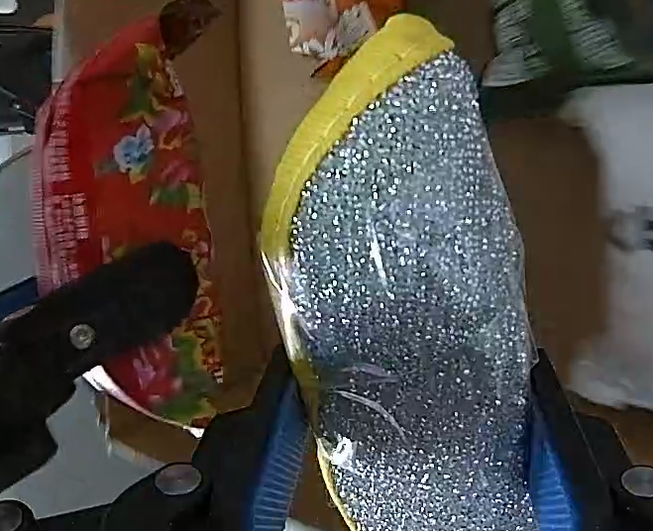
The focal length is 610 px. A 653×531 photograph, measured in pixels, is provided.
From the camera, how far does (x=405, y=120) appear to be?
98mm

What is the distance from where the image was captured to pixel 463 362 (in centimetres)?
10.4

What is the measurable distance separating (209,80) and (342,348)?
0.773 ft

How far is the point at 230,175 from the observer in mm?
321

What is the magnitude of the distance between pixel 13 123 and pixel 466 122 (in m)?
1.891

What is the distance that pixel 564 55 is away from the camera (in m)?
0.175

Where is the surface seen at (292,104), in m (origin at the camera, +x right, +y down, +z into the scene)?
(-0.018, -0.081, 0.301)

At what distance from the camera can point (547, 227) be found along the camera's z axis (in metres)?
0.232

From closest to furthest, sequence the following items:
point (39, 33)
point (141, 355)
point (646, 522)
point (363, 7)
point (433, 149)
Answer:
point (646, 522) → point (433, 149) → point (141, 355) → point (363, 7) → point (39, 33)

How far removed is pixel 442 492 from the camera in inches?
4.31

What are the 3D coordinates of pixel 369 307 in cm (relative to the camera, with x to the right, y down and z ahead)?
(0.7, 0.7, 10.5)

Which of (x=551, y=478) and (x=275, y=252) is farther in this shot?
(x=275, y=252)

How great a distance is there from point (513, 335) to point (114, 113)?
10.5cm

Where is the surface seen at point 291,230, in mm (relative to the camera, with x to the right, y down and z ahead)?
(-6, -6, 106)

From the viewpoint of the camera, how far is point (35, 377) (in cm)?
11.1

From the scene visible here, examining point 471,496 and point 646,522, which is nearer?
point 646,522

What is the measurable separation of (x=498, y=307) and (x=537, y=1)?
0.120 metres

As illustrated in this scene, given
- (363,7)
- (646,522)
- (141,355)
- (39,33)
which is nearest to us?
(646,522)

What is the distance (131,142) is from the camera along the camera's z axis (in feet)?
0.475

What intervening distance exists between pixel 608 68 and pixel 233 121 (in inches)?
8.03

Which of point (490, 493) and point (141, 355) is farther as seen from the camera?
point (141, 355)

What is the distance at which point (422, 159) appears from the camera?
99 mm

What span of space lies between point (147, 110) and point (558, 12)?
0.413ft
